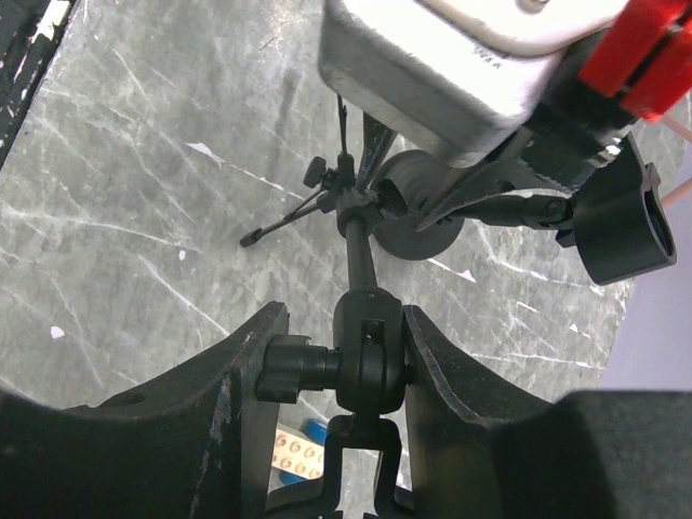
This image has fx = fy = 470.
Input: If you measured from the camera, would point (79, 471) or point (134, 95) be closer?
Output: point (79, 471)
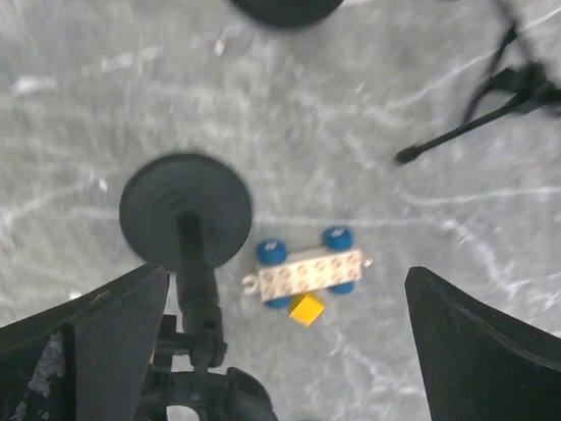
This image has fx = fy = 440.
Input: If you measured from the camera, would point (445, 329) or point (381, 222) be closer?
Output: point (445, 329)
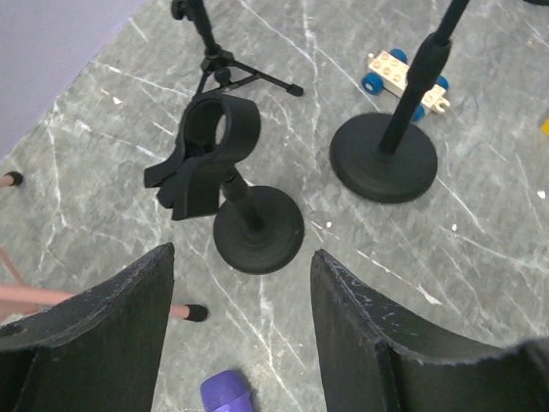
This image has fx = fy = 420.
Input: If you measured from the camera, would point (145, 359) or point (68, 77) be closer?
Output: point (145, 359)
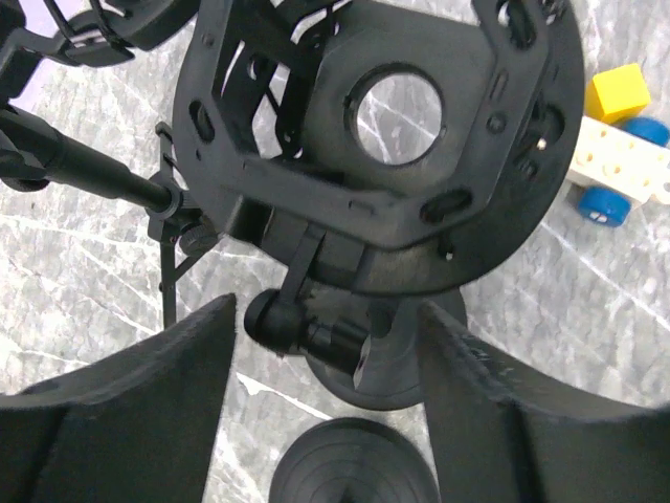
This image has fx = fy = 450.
Input: If you measured from the camera, would point (446, 343) or point (624, 271) be closer?
Output: point (446, 343)
